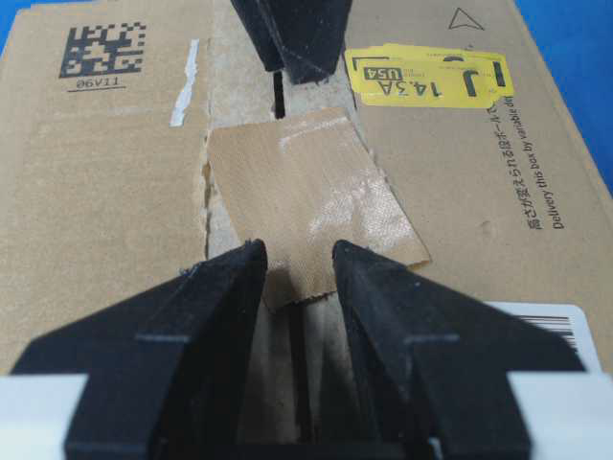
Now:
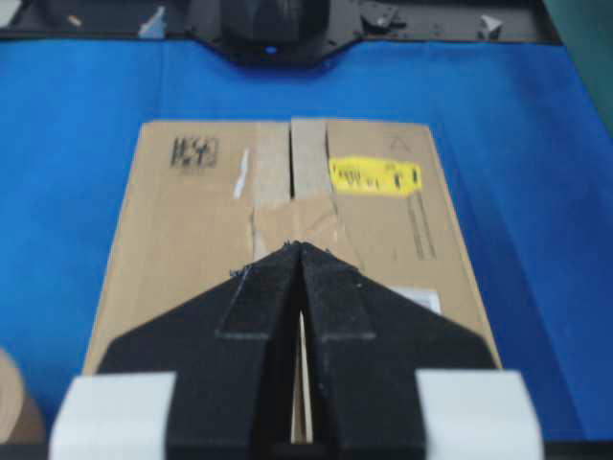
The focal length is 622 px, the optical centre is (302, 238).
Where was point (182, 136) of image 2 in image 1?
[83, 24]
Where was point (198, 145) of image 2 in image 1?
[110, 37]
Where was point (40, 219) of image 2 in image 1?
out of view
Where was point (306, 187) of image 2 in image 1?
[306, 99]
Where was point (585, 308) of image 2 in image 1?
out of view
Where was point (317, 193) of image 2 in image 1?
[326, 109]
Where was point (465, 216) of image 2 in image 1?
hidden
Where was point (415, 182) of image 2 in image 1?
[500, 83]
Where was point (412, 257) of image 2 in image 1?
[517, 223]
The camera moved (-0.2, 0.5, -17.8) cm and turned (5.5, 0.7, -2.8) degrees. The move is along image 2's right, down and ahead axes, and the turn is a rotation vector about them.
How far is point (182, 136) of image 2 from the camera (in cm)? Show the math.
Same point in image 1: (83, 24)
Lens distortion: small
With the camera's turn undone = (83, 24) rotated by (-5.5, -0.7, 2.8) degrees = (90, 78)
Parallax in x = 90 − 182 = -92 px
Pixels from centre = 90 − 302 = -212 px
Depth = (focal length × move right − pixels from centre × move ahead) ÷ parallax = (622 × (-0.2) − (-212) × (-17.8)) ÷ (-92) = (-124.4 − 3773.6) ÷ (-92) = -3898 ÷ (-92) = 42.4 cm
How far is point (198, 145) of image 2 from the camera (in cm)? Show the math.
Same point in image 1: (110, 37)
Lens distortion: small
With the camera's turn undone = (110, 37) rotated by (-5.5, -0.7, 2.8) degrees = (115, 92)
Parallax in x = 115 − 198 = -83 px
Pixels from centre = 115 − 302 = -187 px
Depth = (focal length × move right − pixels from centre × move ahead) ÷ parallax = (622 × (-0.2) − (-187) × (-17.8)) ÷ (-83) = (-124.4 − 3328.6) ÷ (-83) = -3453 ÷ (-83) = 41.6 cm
